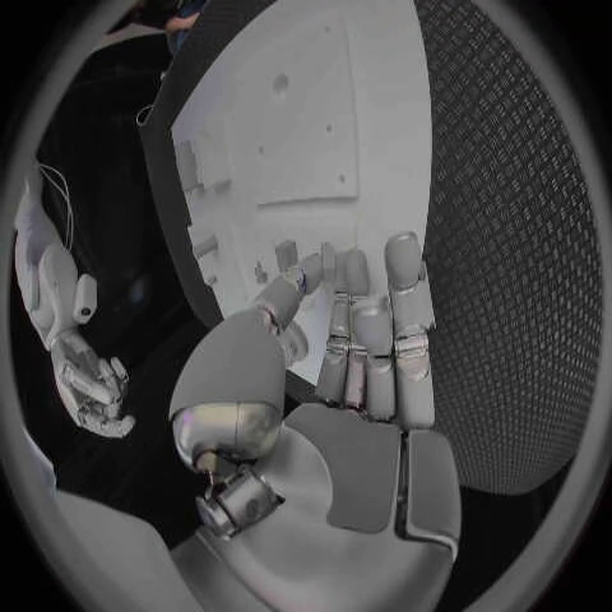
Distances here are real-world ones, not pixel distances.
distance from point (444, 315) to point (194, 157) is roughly 13.1 inches
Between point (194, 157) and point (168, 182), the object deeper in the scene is point (168, 182).
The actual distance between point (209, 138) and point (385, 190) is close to 8.2 inches.
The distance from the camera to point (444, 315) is 4.6 inches.
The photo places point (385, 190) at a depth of 4.0 inches.
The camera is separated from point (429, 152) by 3.0 inches.
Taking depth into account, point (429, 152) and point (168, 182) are 19.7 inches apart.
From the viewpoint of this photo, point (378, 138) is 3.5 inches away.
